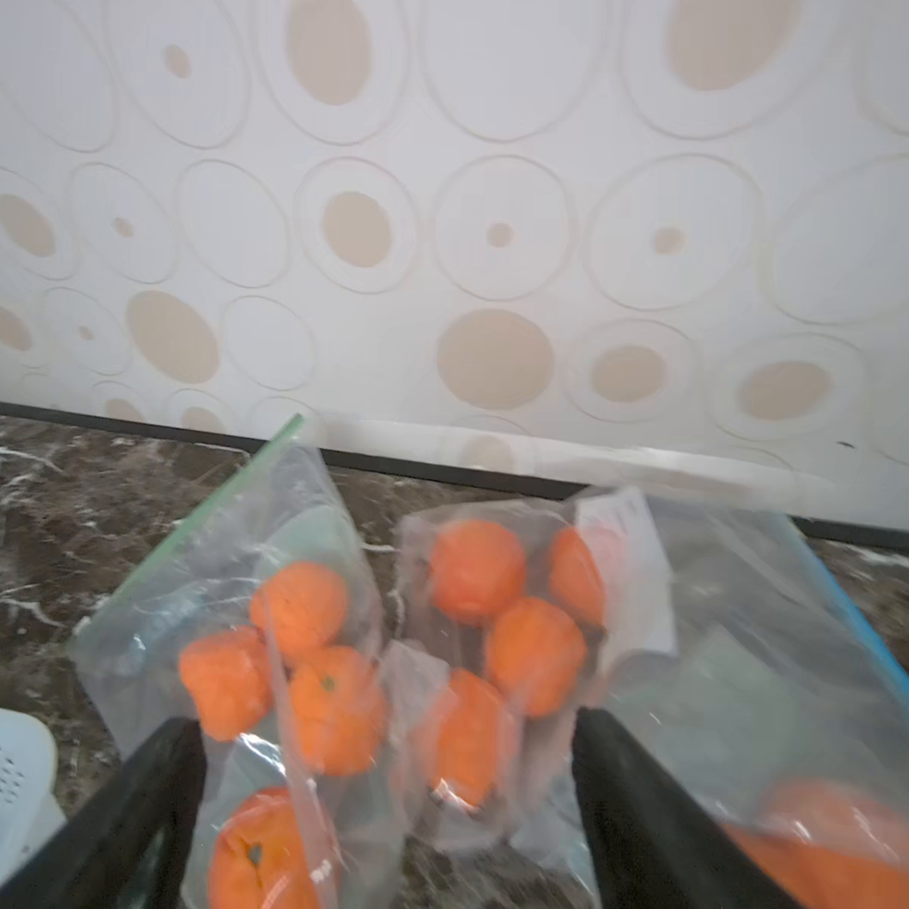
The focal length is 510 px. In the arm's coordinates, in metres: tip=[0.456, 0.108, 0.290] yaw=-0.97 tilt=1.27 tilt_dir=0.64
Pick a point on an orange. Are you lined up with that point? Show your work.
Orange: at (532, 645)
Spot straight below the gripper: below the image
Gap right in the image: about 0.068 m
Gap up in the image: about 0.117 m
Image right, in the arm's axes = (cos(yaw), sin(yaw)) = (cos(-0.97), sin(-0.97)) = (0.565, -0.825)
Image up, in the arm's axes = (-sin(yaw), cos(yaw)) = (0.825, 0.565)
Move = gap right * image right + gap up * image up = 0.068 * (0.565, -0.825) + 0.117 * (0.825, 0.565) = (0.135, 0.010) m
Target = tip + move = (0.456, 0.108) + (0.135, 0.010) = (0.591, 0.118) m
Distance to move = sqrt(0.135^2 + 0.010^2) = 0.135 m
Lined up (within 0.02 m)? 0.135 >= 0.02, so no
